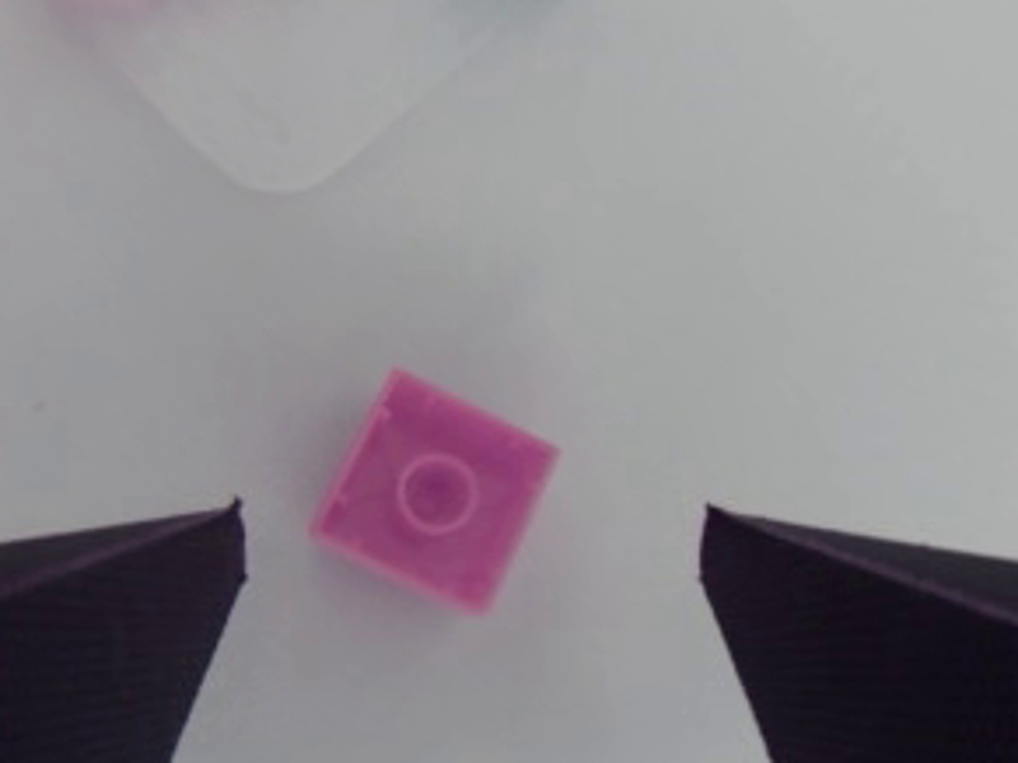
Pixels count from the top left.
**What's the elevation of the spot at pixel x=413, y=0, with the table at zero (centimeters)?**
0.0

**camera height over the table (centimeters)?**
14.9

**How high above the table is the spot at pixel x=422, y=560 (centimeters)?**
2.1

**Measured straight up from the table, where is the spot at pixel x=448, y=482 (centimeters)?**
2.1

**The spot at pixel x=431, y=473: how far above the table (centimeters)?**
2.1

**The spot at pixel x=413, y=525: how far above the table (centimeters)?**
2.1

